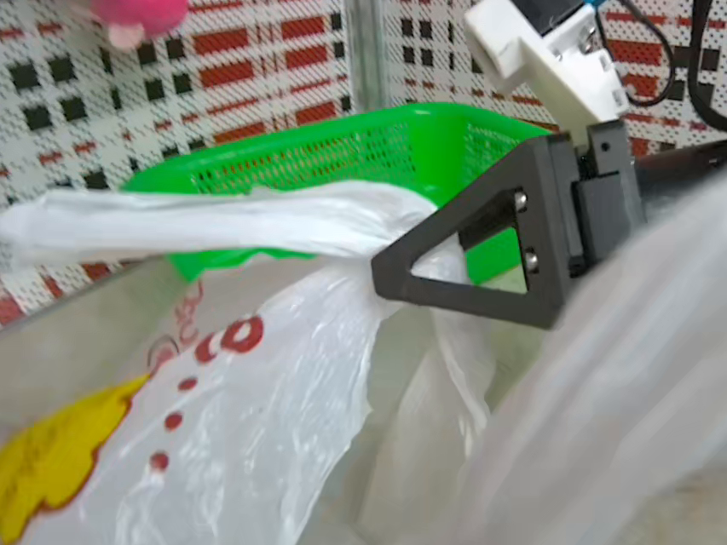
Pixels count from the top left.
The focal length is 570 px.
- Compute the norm of the vector from the spot at pixel (578, 108) to the spot at pixel (521, 25). [inches] Tell me briefly.
- About 1.6 inches apart.
- From where the camera sits, does the spot at pixel (578, 108) lie nearer than the spot at pixel (342, 60)? Return a boolean.
- True
- How much extra distance from the camera does the spot at pixel (276, 15) have compared with the spot at pixel (657, 47), in inches? Tell me briefly.
- Around 6.1 inches deeper.
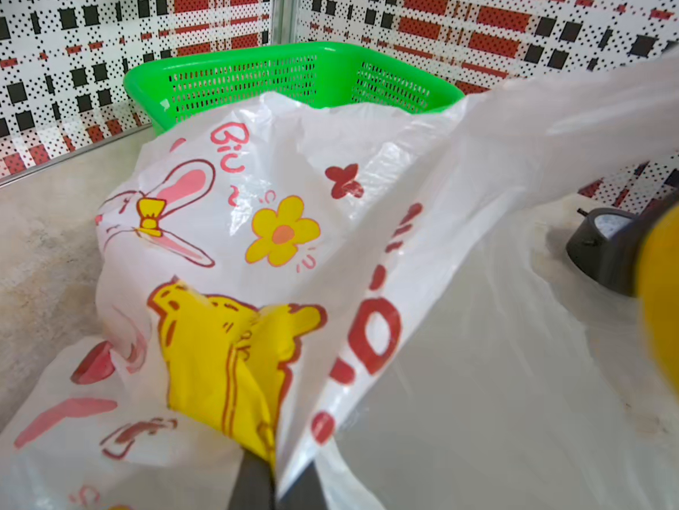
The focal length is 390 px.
- Compute the norm of the vector from the spot at pixel (29, 73) to the spot at pixel (513, 32). [inches] Tell me briefly.
- About 25.6 inches apart.
- From where the camera sits, does the spot at pixel (29, 73) lie nearer than the spot at pixel (220, 243)? Return a boolean.
- False
- How much extra distance from the camera does the spot at pixel (513, 32) have compared with the spot at pixel (273, 494), in inches? Tell me briefly.
- Around 20.0 inches deeper.
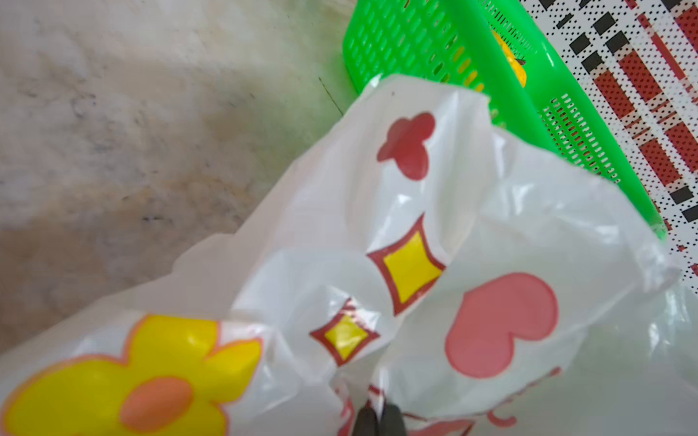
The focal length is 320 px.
- Compute the norm of the vector from the spot at pixel (82, 115) to the spot at pixel (158, 18). [inches] Tell me briefly.
- About 2.8 inches apart.
- From where the camera sits, does the spot at pixel (512, 4) lie nearer than the spot at pixel (82, 115)? Return a boolean.
- False
